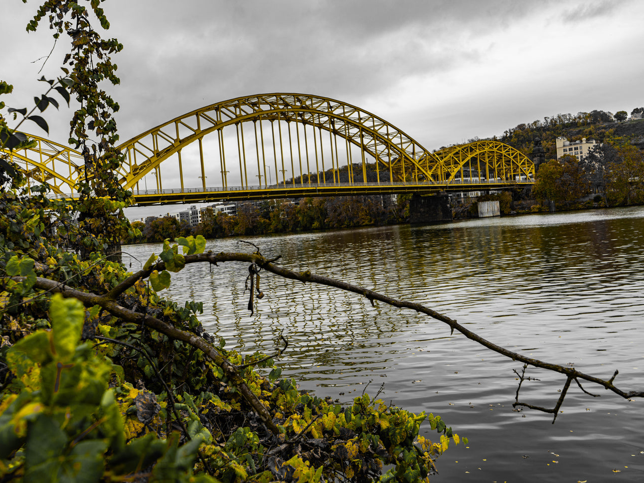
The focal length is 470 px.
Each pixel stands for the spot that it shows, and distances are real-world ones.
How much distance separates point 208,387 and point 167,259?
1.80 metres

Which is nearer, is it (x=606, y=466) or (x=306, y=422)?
(x=306, y=422)

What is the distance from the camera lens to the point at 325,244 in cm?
4115

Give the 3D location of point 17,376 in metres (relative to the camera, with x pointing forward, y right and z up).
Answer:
(1.15, -0.76, -0.34)

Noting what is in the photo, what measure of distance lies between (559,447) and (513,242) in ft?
80.8

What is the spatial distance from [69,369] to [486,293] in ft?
41.2

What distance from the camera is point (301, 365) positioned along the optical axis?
7.32m

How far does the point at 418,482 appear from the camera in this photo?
2.64 m

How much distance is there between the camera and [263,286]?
17068 mm

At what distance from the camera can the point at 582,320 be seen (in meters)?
8.65

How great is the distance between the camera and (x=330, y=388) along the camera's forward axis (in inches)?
242

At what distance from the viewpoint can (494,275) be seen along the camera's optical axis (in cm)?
1522

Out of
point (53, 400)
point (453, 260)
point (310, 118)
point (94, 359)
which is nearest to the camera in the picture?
point (53, 400)

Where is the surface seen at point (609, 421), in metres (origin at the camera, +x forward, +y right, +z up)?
(4.69, 2.83, -1.77)

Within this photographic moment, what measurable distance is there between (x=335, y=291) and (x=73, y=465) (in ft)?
47.7

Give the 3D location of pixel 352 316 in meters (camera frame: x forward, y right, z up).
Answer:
(10.85, 0.71, -1.73)

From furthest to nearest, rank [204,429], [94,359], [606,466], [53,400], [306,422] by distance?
1. [606,466]
2. [306,422]
3. [204,429]
4. [94,359]
5. [53,400]

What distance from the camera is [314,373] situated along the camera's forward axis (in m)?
6.87

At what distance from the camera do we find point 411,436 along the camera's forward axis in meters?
2.83

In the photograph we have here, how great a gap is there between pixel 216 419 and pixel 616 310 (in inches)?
359

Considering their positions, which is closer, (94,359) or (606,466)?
(94,359)

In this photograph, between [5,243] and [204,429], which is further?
[5,243]

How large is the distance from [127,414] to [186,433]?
0.76 feet
